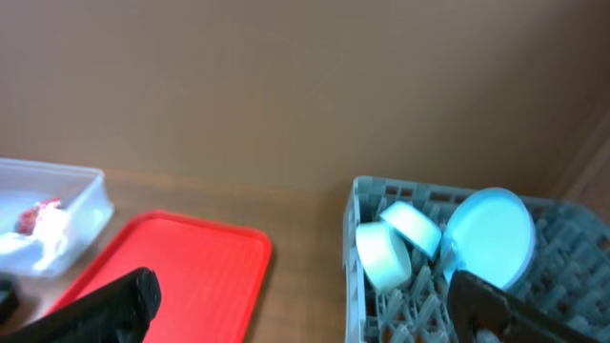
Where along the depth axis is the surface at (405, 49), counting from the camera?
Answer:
The surface at (405, 49) sits about 0.550 m away.
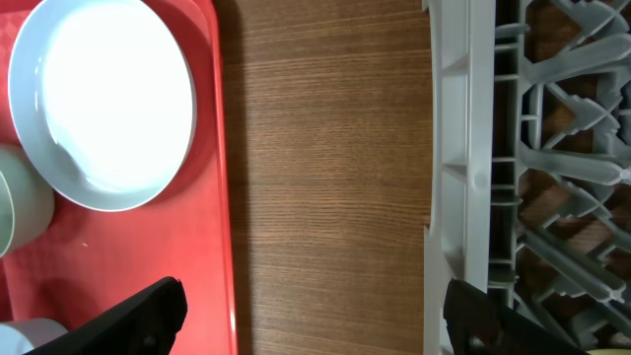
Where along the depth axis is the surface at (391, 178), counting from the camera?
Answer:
The surface at (391, 178) sits about 0.245 m away.
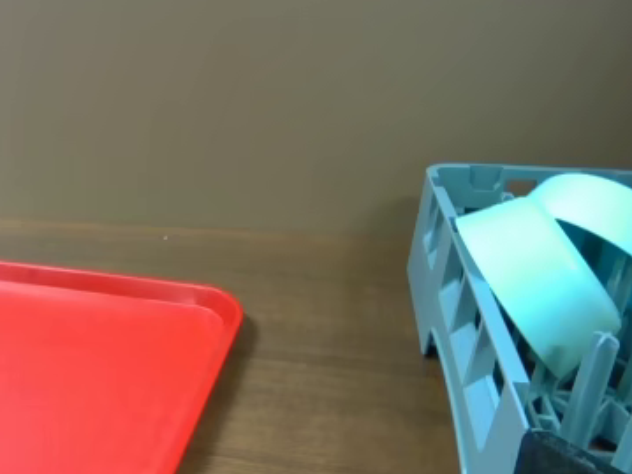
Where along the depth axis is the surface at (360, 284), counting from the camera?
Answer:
The surface at (360, 284) sits about 0.541 m away.
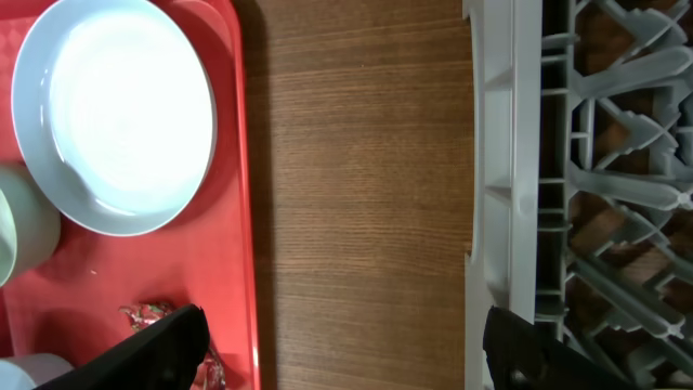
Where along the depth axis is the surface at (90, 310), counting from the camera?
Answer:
The surface at (90, 310) sits about 0.329 m away.
